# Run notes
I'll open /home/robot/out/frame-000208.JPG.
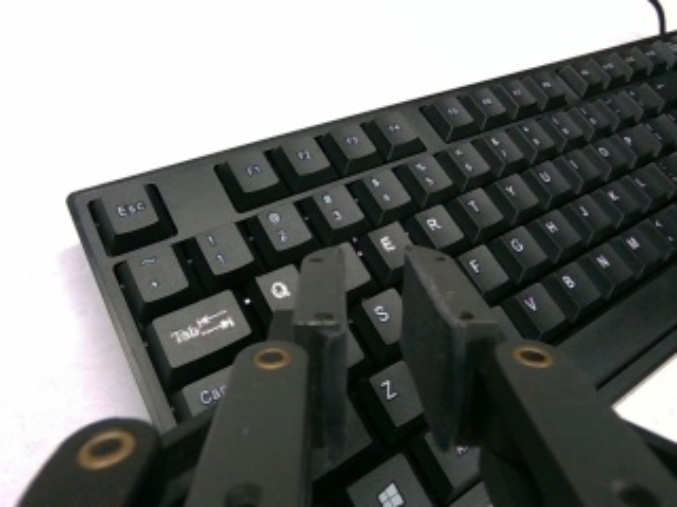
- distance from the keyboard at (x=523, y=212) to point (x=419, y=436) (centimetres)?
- 8.9 cm
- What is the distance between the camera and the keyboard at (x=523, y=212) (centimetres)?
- 16.4 cm
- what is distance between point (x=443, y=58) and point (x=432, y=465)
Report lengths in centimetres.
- 19.9 cm
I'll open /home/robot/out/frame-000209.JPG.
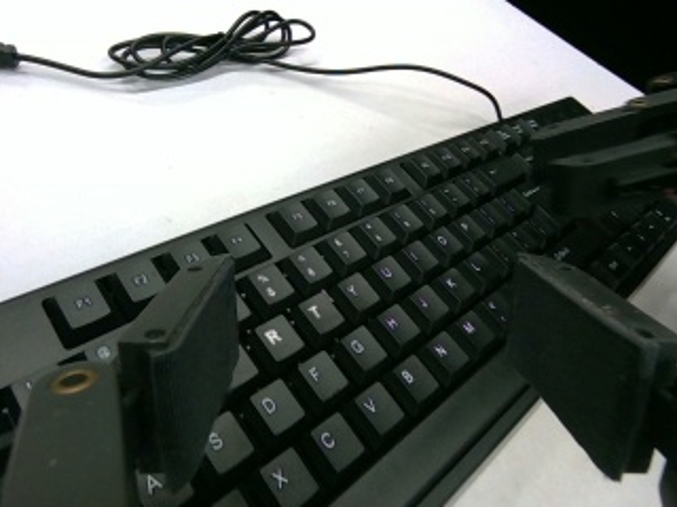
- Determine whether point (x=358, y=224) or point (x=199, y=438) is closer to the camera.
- Point (x=199, y=438)
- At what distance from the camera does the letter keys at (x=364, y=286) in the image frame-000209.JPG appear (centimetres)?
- 18.0 cm
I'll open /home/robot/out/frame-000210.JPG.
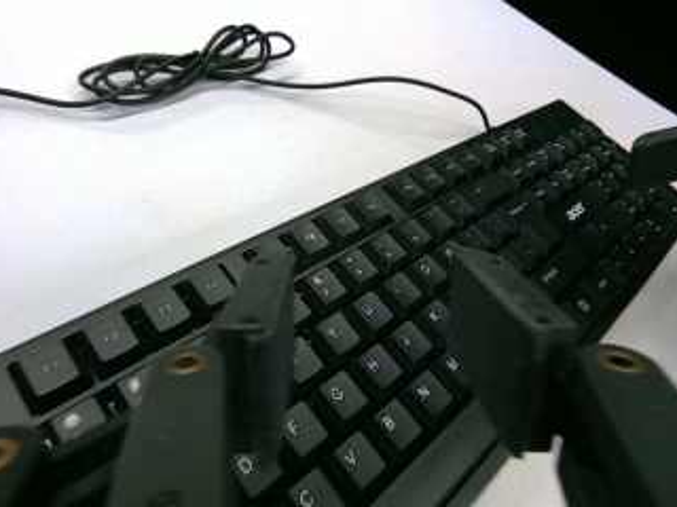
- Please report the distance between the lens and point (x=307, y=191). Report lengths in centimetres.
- 24.7 cm
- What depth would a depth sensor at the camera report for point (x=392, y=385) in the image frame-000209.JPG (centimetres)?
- 16.3 cm
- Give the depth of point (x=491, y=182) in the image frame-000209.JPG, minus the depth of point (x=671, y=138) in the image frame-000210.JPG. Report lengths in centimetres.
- 5.7 cm
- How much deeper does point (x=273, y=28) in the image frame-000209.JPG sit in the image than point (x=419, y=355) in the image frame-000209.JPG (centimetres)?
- 12.7 cm
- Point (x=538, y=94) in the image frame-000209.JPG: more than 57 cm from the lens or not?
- No
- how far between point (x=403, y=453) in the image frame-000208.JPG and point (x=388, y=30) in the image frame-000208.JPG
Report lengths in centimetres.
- 20.8 cm
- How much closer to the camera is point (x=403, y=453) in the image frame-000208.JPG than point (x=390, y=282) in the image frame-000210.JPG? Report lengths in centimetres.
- 7.9 cm
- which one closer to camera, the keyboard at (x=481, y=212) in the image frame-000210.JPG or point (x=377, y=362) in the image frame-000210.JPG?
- Point (x=377, y=362) in the image frame-000210.JPG
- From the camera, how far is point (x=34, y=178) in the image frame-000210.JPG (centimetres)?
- 20.4 cm
